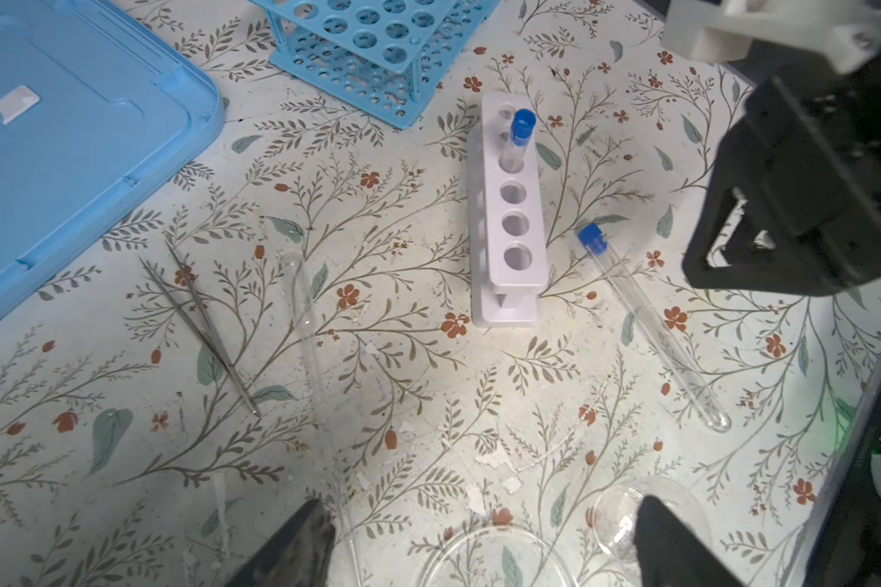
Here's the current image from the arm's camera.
Seen from the camera, would moving rightward make the gripper's sideways miss of the blue cap at <590, 235> worse?
A: no B: yes

A

Which side of the image, right or left, is farther from the blue cap at <590, 235>?
A: left B: right

A

